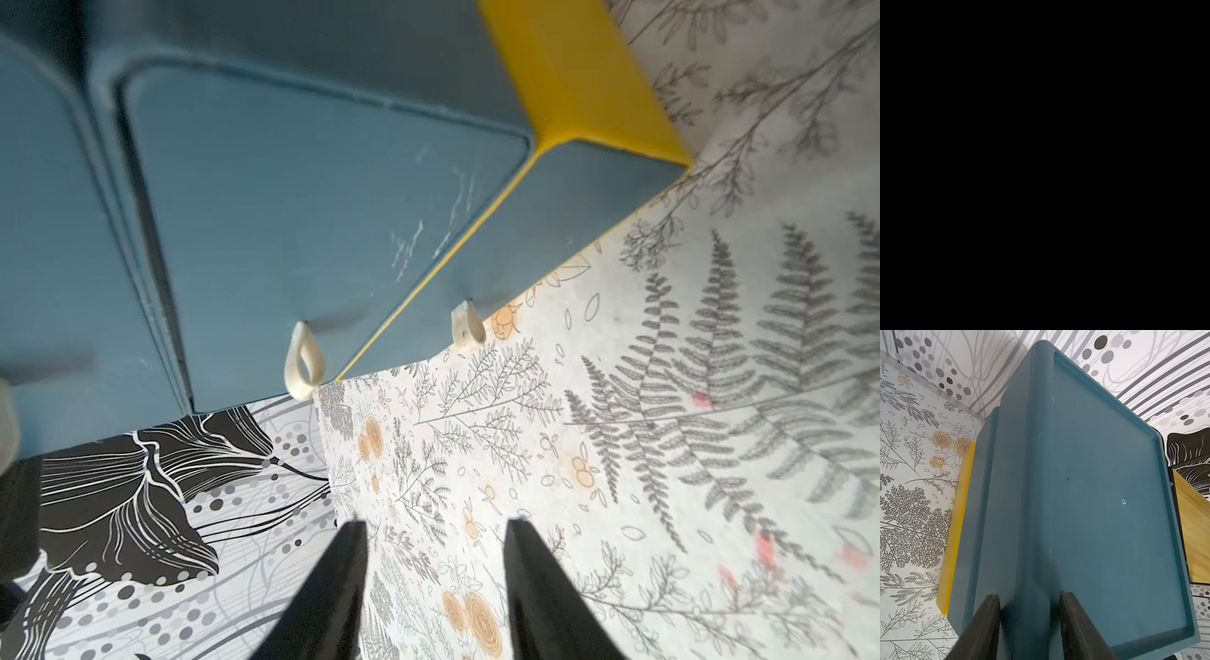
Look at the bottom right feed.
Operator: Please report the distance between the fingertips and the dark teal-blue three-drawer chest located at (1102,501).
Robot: 9 centimeters.
